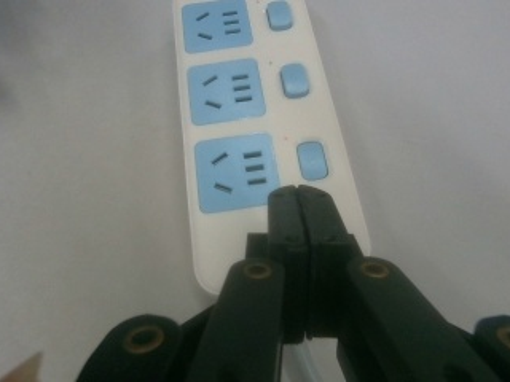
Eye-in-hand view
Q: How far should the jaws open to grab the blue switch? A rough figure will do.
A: roughly 0.01 meters
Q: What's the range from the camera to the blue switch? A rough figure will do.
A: 0.15 meters from the camera.
